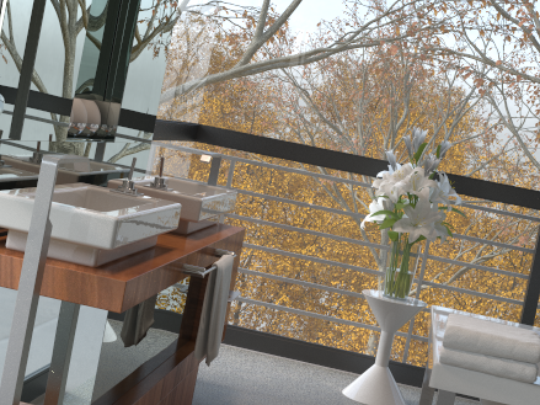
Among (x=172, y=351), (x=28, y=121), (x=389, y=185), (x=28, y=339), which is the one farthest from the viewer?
(x=389, y=185)

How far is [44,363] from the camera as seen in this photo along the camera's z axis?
2.86 m

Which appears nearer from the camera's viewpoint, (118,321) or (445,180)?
(118,321)

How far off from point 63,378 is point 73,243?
1.16ft

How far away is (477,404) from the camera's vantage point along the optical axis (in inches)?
212

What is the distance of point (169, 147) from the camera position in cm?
813

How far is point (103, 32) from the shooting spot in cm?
399

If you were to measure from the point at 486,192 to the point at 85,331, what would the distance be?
9.89 feet

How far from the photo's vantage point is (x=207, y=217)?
3997mm

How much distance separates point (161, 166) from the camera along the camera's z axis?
3.89 meters

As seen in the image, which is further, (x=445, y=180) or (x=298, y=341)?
(x=298, y=341)

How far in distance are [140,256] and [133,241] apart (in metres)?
0.24

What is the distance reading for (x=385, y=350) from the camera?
16.5ft

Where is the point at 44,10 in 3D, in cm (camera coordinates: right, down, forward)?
(-63, -54, 304)

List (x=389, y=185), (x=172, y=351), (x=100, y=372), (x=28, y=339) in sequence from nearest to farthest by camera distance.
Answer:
(x=28, y=339)
(x=100, y=372)
(x=172, y=351)
(x=389, y=185)

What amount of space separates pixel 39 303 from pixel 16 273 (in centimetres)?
11

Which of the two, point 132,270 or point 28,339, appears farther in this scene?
point 132,270

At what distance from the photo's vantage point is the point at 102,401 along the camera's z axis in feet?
9.75

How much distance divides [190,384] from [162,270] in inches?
38.4

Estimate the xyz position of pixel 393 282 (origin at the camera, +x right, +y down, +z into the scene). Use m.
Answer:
(0.56, 0.36, 4.98)

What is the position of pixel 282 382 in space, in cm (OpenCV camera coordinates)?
(6, 83, 505)

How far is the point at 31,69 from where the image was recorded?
3.06m

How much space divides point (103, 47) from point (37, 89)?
91 cm
